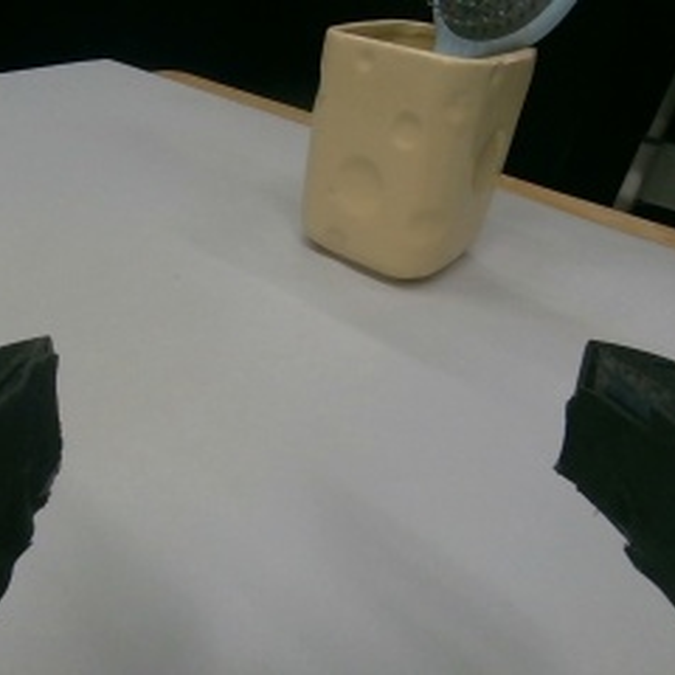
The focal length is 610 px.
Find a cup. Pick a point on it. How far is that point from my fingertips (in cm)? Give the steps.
Where the fingertips would meet: pixel (297, 372), depth ≈ 11.2 cm
Cup: pixel (414, 150), depth ≈ 27.4 cm
Ahead = object depth − fingertip depth = 27.4 − 11.2 = 16.2 cm
Right of the fingertips ≈ 6.5 cm
Down from the fingertips ≈ -9.0 cm
Total distance = √(ahead² + right² + down²) = √(16.2² + 6.5² + (-9.0)²) = 19.6 cm
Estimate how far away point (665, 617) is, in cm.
17.4
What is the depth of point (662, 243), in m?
0.390
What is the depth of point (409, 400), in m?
0.244
